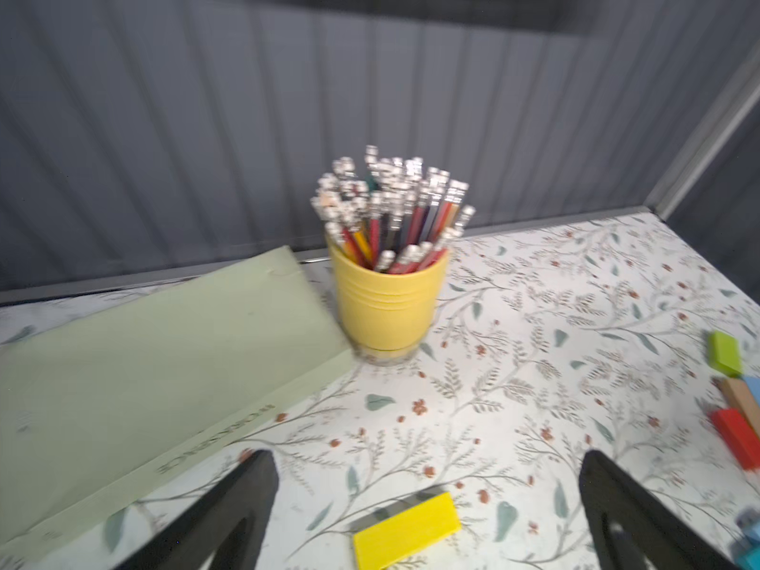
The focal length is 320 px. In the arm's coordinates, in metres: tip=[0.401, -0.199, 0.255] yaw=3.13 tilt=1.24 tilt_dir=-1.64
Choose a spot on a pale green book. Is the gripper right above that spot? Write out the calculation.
Pale green book: pixel (127, 393)
Where the gripper would land: (384, 561)
Offset right in the picture: about -0.239 m
Offset up in the picture: about 0.105 m
Picture right, in the arm's axes = (cos(yaw), sin(yaw)) = (cos(3.13), sin(3.13)) = (-1.000, 0.012)
Picture up, in the arm's axes = (-sin(yaw), cos(yaw)) = (-0.012, -1.000)
Move = offset right * picture right + offset up * picture up = -0.239 * (-1.000, 0.012) + 0.105 * (-0.012, -1.000) = (0.238, -0.108) m
New position = tip + move = (0.401, -0.199) + (0.238, -0.108) = (0.639, -0.307) m
Length of the move = sqrt(0.238^2 + (-0.108)^2) = 0.261 m
Lined up (within 0.02 m)? 0.261 >= 0.02, so no
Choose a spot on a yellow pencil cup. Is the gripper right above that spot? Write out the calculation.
Yellow pencil cup: pixel (386, 305)
Where the gripper would land: (384, 561)
Offset right in the picture: about -0.017 m
Offset up in the picture: about 0.157 m
Picture right, in the arm's axes = (cos(yaw), sin(yaw)) = (cos(3.13), sin(3.13)) = (-1.000, 0.012)
Picture up, in the arm's axes = (-sin(yaw), cos(yaw)) = (-0.012, -1.000)
Move = offset right * picture right + offset up * picture up = -0.017 * (-1.000, 0.012) + 0.157 * (-0.012, -1.000) = (0.015, -0.157) m
New position = tip + move = (0.401, -0.199) + (0.015, -0.157) = (0.416, -0.356) m
Length of the move = sqrt(0.015^2 + (-0.157)^2) = 0.158 m
Lined up (within 0.02 m)? 0.158 >= 0.02, so no
